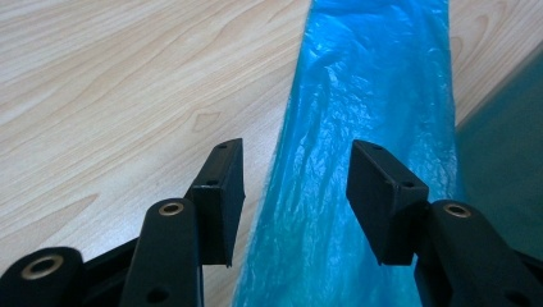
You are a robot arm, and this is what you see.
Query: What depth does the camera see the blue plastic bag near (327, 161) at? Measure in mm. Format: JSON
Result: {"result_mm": 172}
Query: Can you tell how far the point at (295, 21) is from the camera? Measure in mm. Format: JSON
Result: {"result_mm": 229}
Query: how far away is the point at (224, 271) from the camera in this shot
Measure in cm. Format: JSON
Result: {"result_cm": 14.0}
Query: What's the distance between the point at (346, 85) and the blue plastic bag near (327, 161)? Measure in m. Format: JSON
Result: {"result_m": 0.065}
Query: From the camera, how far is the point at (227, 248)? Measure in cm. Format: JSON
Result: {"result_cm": 8.0}
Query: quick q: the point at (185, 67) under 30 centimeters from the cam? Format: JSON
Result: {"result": true}
